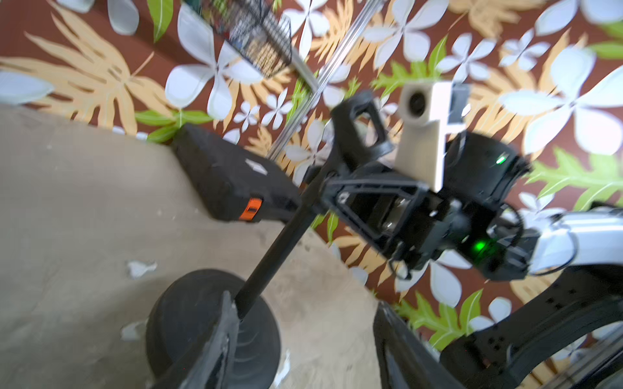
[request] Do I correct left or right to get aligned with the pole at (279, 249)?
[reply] left
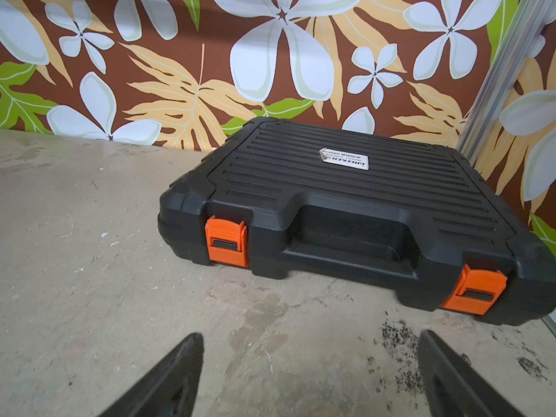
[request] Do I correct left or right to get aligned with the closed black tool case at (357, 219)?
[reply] right
